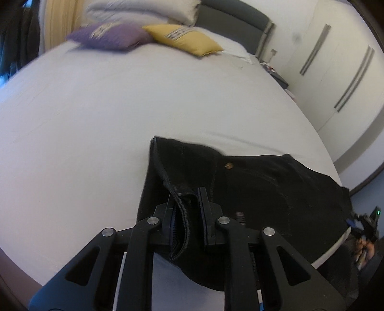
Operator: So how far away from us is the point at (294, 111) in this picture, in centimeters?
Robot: Looks like 63.3 cm.
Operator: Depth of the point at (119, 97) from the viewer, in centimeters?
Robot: Maybe 28.3 cm.
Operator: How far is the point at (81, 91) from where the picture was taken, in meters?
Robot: Estimated at 0.265 m.
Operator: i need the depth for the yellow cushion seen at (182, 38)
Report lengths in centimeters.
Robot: The depth is 63.4 cm.
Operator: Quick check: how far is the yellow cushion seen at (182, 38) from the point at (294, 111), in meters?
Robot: roughly 0.732 m
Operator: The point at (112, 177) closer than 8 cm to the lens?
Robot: No
